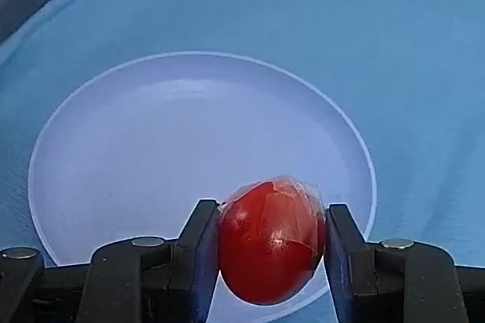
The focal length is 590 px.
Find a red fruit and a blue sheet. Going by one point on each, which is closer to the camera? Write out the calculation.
Red fruit: pixel (272, 231), depth ~ 12.4 cm
Blue sheet: pixel (476, 93), depth ~ 43.4 cm
Comparison: 12.4 < 43.4
Closer: red fruit
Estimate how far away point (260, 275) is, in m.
0.122
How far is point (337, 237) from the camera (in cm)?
11.9
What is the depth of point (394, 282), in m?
0.097
